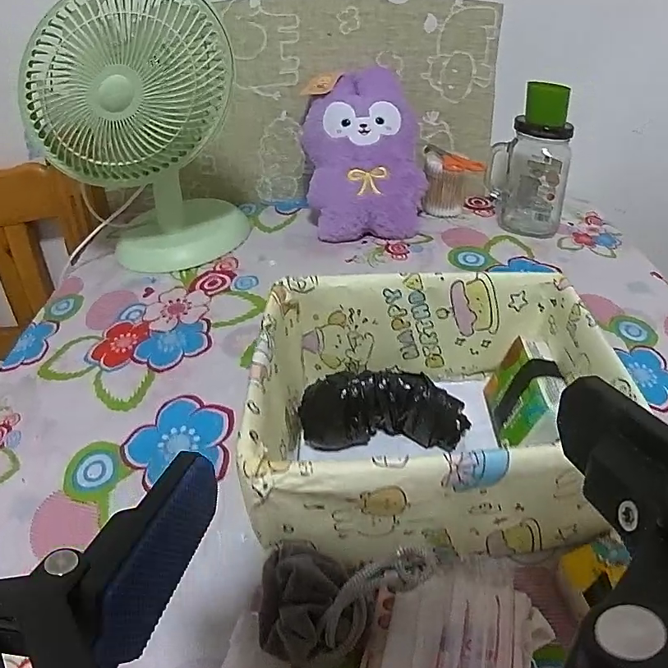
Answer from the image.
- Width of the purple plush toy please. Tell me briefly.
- About 0.123 metres.
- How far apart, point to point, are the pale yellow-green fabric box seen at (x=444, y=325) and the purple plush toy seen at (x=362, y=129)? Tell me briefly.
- About 0.316 metres apart.
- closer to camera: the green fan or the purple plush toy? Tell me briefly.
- The green fan, by the look of it.
